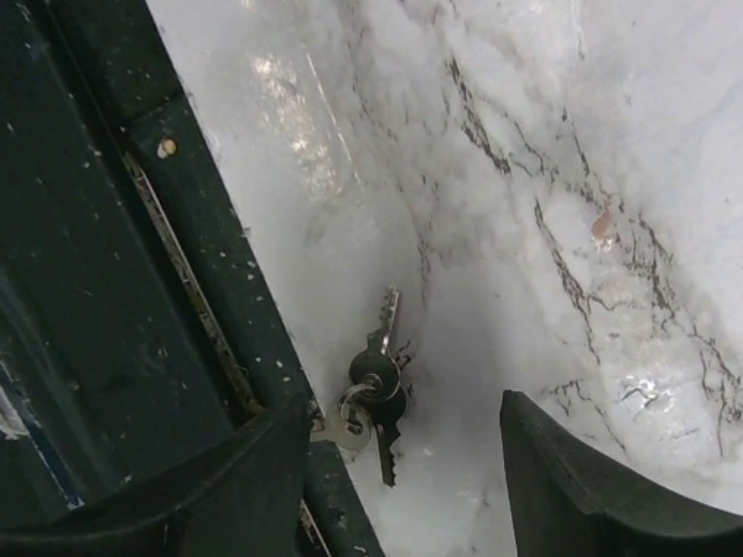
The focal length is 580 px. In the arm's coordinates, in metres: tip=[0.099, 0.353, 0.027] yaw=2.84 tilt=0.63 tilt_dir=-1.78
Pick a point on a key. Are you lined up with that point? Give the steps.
Key: pixel (386, 414)
Where the gripper would land if it went straight down: (409, 385)
Gap right in the picture ≈ -0.008 m
Gap up in the picture ≈ -0.009 m
Picture right, in the arm's axes = (cos(yaw), sin(yaw)) = (cos(2.84), sin(2.84)) = (-0.955, 0.297)
Picture up, in the arm's axes = (-sin(yaw), cos(yaw)) = (-0.297, -0.955)
Move = gap right · picture right + gap up · picture up = -0.008 · (-0.955, 0.297) + (-0.009) · (-0.297, -0.955) = (0.010, 0.006) m
Goal = tip + move = (0.099, 0.353) + (0.010, 0.006) = (0.109, 0.359) m
Distance to move = √(0.010² + 0.006²) = 0.012 m
Lined up (within 0.02 m)? 0.012 < 0.02, so yes
